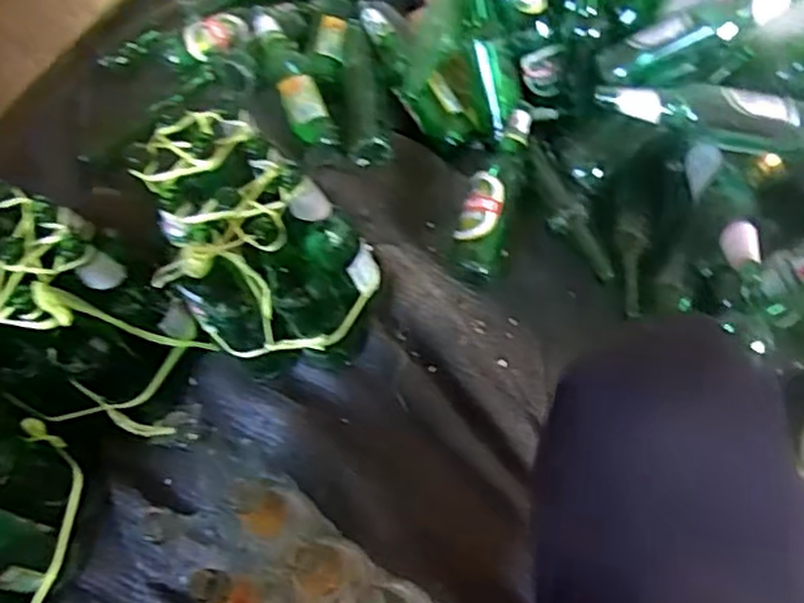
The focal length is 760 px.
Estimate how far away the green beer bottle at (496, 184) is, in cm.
100.6
